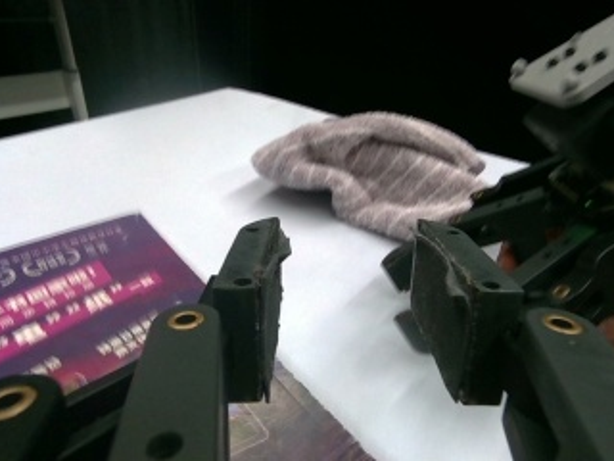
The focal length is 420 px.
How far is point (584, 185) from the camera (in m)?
0.18
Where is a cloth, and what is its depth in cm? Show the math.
Location: (396, 168)
Endpoints: (351, 222), (387, 114)
Size in pixels = √((387 − 351)² + (222 − 114)²) = 114 px
True size ≈ 8.1 cm
Depth = focal length × true size ÷ size in pixels = 420 × 8.1 ÷ 114 = 29.8 cm
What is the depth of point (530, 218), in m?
0.21
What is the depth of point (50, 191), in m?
0.32
